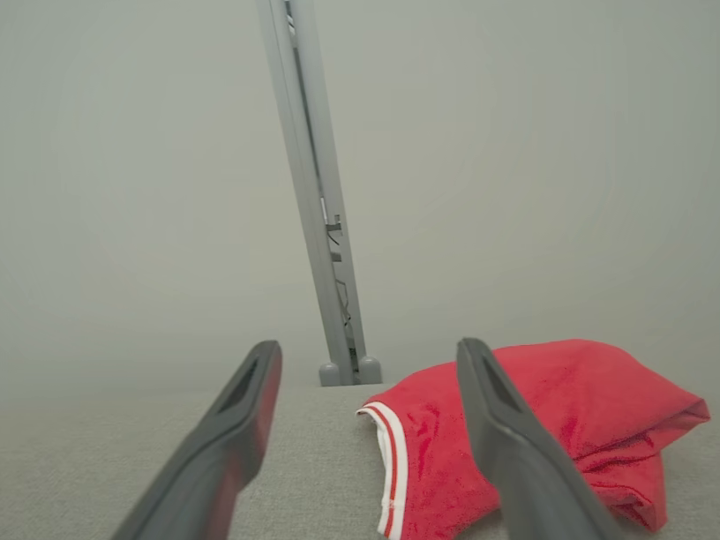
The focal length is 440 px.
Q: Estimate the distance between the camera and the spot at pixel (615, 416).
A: 0.276 m
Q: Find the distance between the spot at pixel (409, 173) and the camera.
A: 0.667 m
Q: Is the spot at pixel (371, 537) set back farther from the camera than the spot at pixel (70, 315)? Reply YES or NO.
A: NO
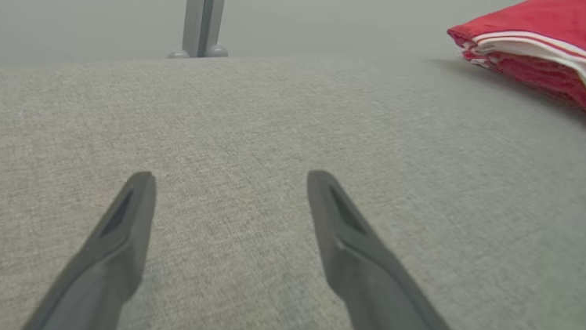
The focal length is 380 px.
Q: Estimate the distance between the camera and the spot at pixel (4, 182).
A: 0.133 m
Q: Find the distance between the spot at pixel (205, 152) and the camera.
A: 0.176 m
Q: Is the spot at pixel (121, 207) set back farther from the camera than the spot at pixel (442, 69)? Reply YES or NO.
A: NO
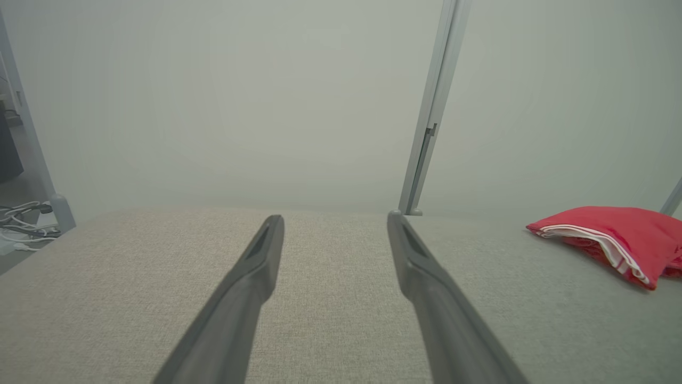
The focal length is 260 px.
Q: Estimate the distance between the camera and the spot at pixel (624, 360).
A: 0.230 m
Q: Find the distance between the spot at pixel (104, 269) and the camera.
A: 0.280 m
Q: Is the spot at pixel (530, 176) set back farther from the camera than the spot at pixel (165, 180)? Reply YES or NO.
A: YES
